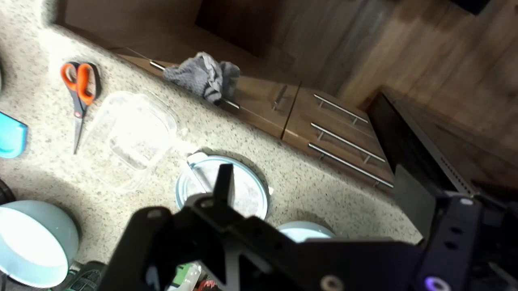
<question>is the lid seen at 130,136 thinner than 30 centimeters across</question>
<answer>yes</answer>
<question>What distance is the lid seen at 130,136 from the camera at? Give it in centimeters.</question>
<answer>58.0 centimeters</answer>
